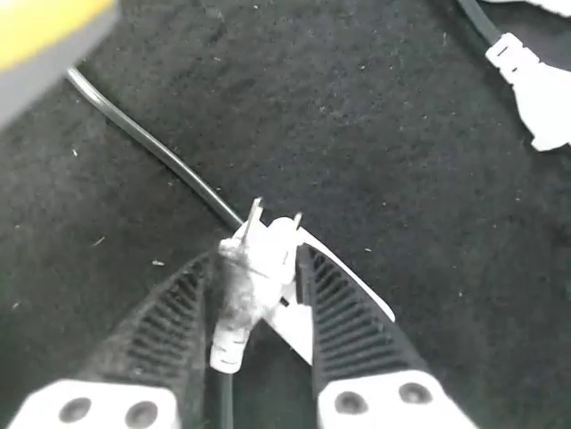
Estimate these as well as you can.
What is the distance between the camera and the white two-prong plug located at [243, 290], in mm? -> It's 125 mm away.
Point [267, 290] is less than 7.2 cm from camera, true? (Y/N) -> N
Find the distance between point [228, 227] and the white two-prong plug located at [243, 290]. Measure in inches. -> Around 1.0 in, point to point.
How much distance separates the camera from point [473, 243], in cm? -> Around 14.0 cm.
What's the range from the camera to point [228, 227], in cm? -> 14.2 cm or so.
